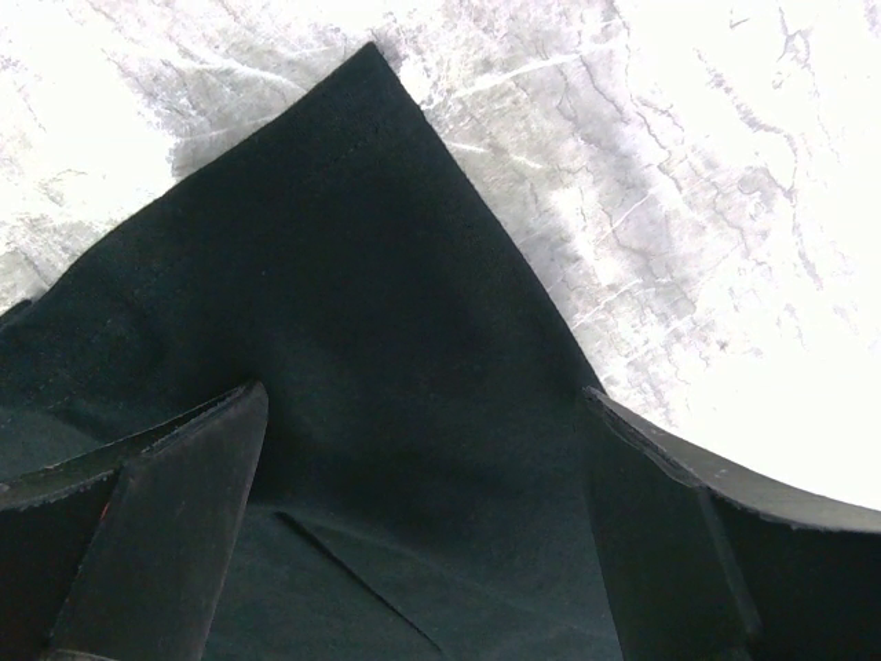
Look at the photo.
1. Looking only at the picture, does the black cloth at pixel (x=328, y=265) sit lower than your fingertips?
no
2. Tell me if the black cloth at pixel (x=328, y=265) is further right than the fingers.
no
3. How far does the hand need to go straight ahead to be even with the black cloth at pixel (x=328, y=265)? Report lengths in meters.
0.021 meters
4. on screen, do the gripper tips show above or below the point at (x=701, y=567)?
above
